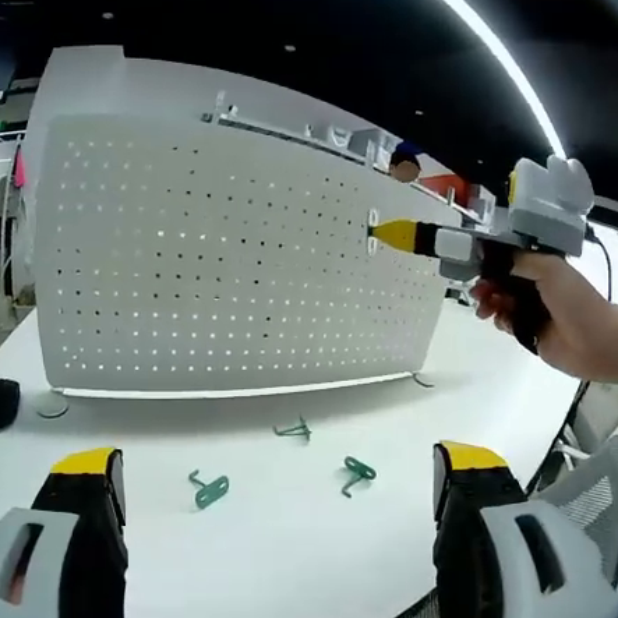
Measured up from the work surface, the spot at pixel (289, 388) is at 0.0 cm.
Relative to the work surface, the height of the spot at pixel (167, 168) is 31.0 cm.
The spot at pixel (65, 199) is 26.7 cm above the work surface.
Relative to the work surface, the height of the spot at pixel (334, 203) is 30.4 cm.
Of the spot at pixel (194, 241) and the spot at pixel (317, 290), the spot at pixel (194, 241) is higher.
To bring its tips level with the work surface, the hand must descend 17.7 cm.
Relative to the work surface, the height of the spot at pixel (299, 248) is 23.1 cm.
